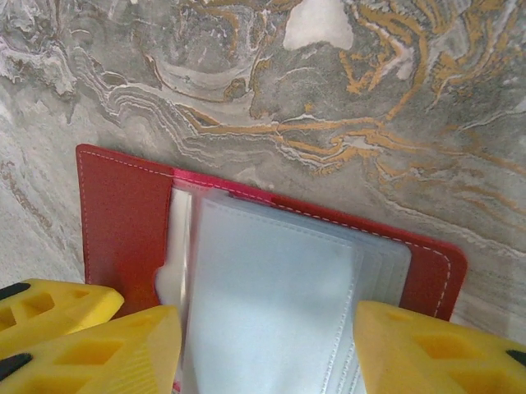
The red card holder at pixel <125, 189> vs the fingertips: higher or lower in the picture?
higher
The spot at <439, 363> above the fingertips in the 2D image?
no
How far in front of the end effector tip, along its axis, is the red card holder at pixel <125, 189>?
approx. 5.9 centimeters
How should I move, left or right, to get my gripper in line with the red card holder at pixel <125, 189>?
left
